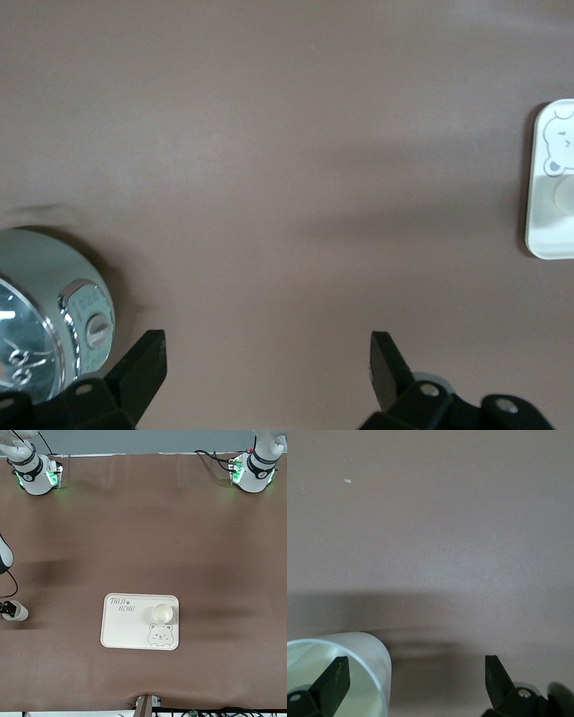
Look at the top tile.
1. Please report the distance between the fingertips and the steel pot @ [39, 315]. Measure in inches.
roughly 12.6in
